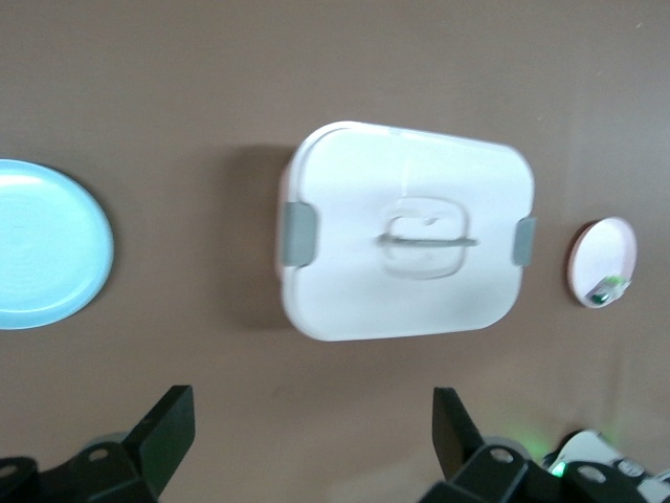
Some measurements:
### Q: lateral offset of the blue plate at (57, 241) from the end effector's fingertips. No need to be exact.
left by 0.31 m

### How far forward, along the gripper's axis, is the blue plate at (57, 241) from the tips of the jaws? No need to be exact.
0.30 m

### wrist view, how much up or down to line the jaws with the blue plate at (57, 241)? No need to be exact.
up by 0.05 m

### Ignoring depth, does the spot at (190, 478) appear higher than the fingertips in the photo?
no

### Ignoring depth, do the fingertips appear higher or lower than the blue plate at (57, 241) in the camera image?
lower

